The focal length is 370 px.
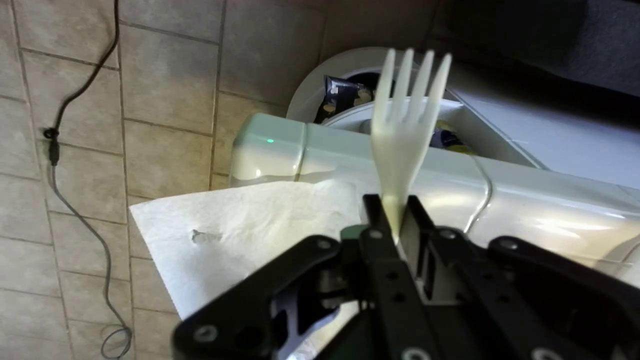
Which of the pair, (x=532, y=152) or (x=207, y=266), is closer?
(x=207, y=266)

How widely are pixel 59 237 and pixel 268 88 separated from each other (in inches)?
44.13

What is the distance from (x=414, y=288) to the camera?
93 mm

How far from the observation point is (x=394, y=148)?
0.17 m

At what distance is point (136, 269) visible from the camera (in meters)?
1.62

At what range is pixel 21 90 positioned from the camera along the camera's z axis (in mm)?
1227

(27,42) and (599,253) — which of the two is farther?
(27,42)

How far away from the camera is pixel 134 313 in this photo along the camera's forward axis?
1.77m

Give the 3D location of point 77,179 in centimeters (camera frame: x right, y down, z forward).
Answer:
(-93.0, -0.8, 139.3)

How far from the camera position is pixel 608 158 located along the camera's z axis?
1.569ft

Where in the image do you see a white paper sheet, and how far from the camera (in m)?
[240, 220], 0.302 m

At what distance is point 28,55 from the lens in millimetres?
1173

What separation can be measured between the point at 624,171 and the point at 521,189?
0.776ft

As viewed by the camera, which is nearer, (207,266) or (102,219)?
(207,266)

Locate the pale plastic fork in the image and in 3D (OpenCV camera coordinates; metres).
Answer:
[402,139], at (0.036, -0.019, 0.167)

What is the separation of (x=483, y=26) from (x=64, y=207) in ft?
5.21

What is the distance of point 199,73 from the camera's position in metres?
1.19

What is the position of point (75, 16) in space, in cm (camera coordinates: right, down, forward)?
(-75.1, -50.2, 111.6)

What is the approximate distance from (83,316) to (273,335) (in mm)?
2129
